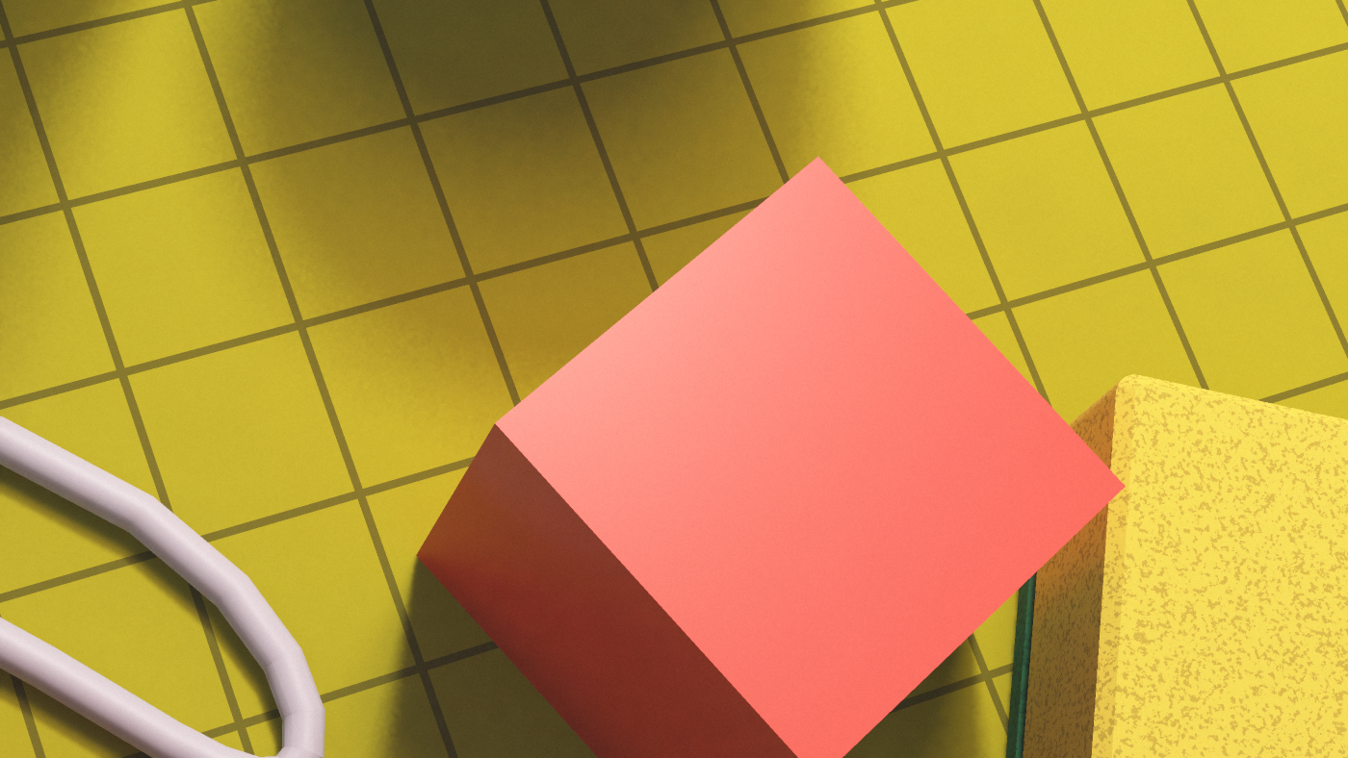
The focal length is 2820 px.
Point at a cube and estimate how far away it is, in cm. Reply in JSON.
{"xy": [764, 496], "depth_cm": 34.2}
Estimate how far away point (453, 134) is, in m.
0.411
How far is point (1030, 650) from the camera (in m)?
0.400
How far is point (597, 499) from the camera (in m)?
0.337
